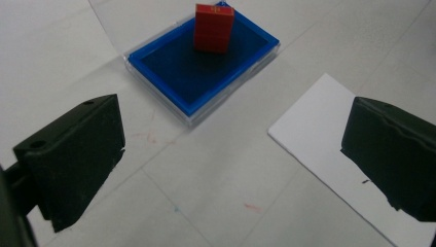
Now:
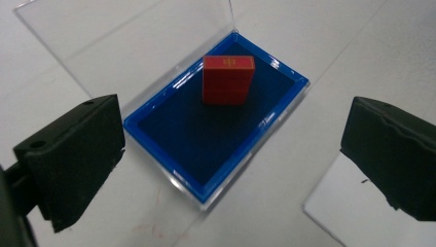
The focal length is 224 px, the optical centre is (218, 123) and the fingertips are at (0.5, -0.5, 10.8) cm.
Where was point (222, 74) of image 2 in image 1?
[209, 18]
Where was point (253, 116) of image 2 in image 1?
[232, 62]
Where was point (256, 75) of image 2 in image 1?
[237, 32]
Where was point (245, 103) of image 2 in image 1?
[227, 52]
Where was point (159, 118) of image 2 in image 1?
[158, 57]
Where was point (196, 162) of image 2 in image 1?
[186, 88]
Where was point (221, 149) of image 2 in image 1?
[206, 82]
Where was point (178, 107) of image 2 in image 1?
[174, 50]
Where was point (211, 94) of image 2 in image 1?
[200, 38]
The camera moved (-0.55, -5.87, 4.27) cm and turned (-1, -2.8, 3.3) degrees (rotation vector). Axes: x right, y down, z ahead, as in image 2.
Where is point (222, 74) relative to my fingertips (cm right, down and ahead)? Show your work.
In image 1: (209, 18)
Lens distortion: small
Corrected for the turn = (209, 18) rotated by (1, 2.8, -3.3) degrees = (214, 14)
Parallax in y = 14 - 74 = -60 px
Pixels from centre = 14 - 123 = -109 px
Depth = (focal length * move down - pixels from centre * move ahead) / parallax = (224 * (-5.87) - (-109) * 4.27) / (-60) = (-1314.88 - (-465.43)) / (-60) = -849.45 / (-60) = 14.2 cm
Right of the camera = (x - centre x) * depth / focal length = (222 - 218) * 14.2 / 224 = 0.3 cm
Down from the camera = (y - centre y) * depth / focal length = (74 - 123) * 14.2 / 224 = -3.1 cm
From the fingertips = (right, down, depth) - fingertips = (0.3, -3.1, 14.2) - (0.5, -0.5, 10.8) = (-0.2, -2.6, 3.4) cm
Between the fingers? no
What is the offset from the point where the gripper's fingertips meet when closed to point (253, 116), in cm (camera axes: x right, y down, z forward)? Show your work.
In image 1: (232, 62)
Lens distortion: small
Corrected for the turn = (232, 62) rotated by (1, 2.8, -3.3) degrees = (239, 57)
Parallax in y = 57 - 116 = -59 px
Pixels from centre = 57 - 123 = -66 px
Depth = (focal length * move down - pixels from centre * move ahead) / parallax = (224 * (-5.87) - (-66) * 4.27) / (-59) = (-1314.88 - (-281.82)) / (-59) = -1033.06 / (-59) = 17.5 cm
Right of the camera = (x - centre x) * depth / focal length = (253 - 218) * 17.5 / 224 = 2.7 cm
Down from the camera = (y - centre y) * depth / focal length = (116 - 123) * 17.5 / 224 = -0.5 cm
From the fingertips = (right, down, depth) - fingertips = (2.7, -0.5, 17.5) - (0.5, -0.5, 10.8) = (2.2, 0.0, 6.7) cm
Between the fingers? no
